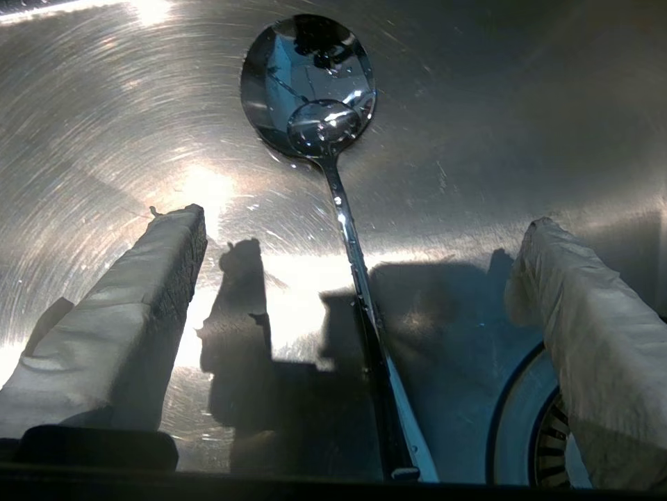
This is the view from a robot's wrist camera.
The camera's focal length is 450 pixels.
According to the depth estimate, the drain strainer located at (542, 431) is 179 mm from the camera.
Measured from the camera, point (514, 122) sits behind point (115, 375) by 126 mm.
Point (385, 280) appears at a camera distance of 188 mm.
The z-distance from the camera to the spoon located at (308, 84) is 173 mm.
